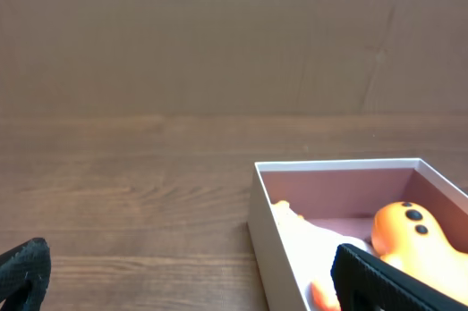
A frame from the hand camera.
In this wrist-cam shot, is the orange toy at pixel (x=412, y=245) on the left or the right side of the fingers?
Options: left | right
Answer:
right
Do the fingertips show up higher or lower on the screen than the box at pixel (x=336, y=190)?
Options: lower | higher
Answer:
lower
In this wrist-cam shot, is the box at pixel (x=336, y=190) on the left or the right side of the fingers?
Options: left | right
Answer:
right
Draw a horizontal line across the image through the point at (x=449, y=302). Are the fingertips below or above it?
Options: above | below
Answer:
above
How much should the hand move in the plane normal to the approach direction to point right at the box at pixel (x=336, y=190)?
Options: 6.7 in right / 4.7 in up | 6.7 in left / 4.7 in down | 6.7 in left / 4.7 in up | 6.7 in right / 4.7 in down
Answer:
6.7 in right / 4.7 in down
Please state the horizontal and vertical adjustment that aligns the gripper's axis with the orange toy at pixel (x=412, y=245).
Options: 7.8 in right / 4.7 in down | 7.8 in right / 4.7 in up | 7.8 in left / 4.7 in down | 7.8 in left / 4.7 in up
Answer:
7.8 in right / 4.7 in down
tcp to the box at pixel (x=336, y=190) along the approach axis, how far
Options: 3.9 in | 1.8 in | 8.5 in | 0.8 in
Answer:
8.5 in
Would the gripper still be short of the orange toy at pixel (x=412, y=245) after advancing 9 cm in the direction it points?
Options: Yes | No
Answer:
Yes
